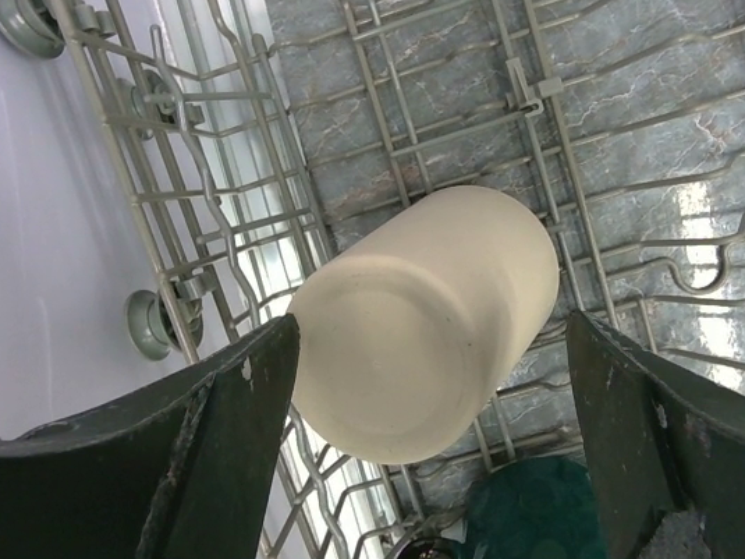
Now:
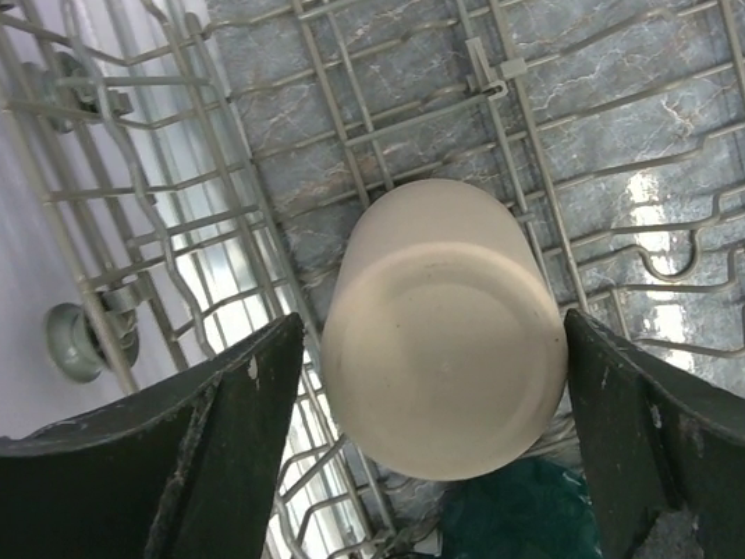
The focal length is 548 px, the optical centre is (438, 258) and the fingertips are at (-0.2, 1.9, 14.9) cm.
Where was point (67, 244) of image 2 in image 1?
[149, 240]
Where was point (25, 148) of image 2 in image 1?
[119, 156]
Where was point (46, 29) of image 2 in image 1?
[137, 52]
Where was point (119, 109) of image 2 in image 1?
[193, 120]
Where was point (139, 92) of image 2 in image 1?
[210, 104]
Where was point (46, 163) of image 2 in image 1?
[133, 169]
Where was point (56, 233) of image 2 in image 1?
[140, 230]
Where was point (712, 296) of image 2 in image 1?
[740, 310]
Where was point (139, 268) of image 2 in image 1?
[205, 262]
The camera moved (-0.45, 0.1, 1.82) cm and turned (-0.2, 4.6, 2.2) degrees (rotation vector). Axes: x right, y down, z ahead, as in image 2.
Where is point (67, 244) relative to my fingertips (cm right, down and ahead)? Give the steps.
Match in image 1: (149, 240)
Lens distortion: small, but there's too little parallax to triangulate reliably
Depth by eye ≈ 16.7 cm
Right of the camera = (x - centre x) × depth / focal length = (67 - 438) × 16.7 / 548 = -11.3 cm
Down from the camera = (y - centre y) × depth / focal length = (244 - 258) × 16.7 / 548 = -0.4 cm
Offset = (right, down, depth) - fingertips = (-11.3, -0.4, 16.7) - (-0.2, 1.9, 14.9) = (-11.1, -2.3, 1.8) cm
Between the fingers? no
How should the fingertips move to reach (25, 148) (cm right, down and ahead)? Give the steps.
Match in image 1: (119, 156)
Lens distortion: small
Corrected for the turn = (119, 156) rotated by (0.2, -4.6, -2.2) degrees = (53, 162)
Shift in x = 53 - 25 = 28 px
Pixels from centre = 53 - 438 = -385 px
Depth = (focal length × move right - pixels from centre × move ahead) / shift = (548 × (-0.45) - (-385) × 1.82) / 28 = (-246.6 - (-700.7)) / 28 = 454.1 / 28 = 16.2 cm
Right of the camera ≈ -12.4 cm
Down from the camera ≈ -3.3 cm
Offset = (right, down, depth) - fingertips = (-12.4, -3.3, 16.2) - (-0.2, 1.9, 14.9) = (-12.2, -5.2, 1.3) cm
Between the fingers? no
